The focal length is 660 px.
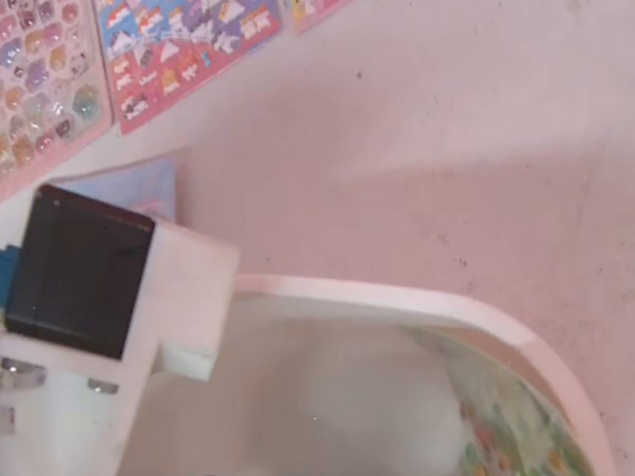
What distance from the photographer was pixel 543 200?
0.747 feet

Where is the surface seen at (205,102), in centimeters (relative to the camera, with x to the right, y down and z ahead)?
(-5.0, -5.4, 31.9)

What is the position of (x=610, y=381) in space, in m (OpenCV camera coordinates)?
(0.096, 0.043, 0.202)

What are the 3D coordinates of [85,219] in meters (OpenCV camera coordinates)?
(-0.052, -0.003, 0.158)

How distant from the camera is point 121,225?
0.521 feet

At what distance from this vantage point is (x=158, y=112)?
1.091 ft

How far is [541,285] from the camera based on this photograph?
0.221m

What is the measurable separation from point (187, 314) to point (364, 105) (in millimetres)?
144

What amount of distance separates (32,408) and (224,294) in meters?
0.050

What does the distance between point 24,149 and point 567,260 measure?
29.1 cm

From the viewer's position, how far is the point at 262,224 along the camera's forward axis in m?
0.288

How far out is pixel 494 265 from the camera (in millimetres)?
231

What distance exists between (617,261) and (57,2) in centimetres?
31.9

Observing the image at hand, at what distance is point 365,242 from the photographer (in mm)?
261

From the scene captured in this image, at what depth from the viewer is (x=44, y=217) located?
0.515ft

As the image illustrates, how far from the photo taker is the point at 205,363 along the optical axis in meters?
0.156

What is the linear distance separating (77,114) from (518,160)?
0.760ft

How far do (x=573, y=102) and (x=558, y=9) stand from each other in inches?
1.30
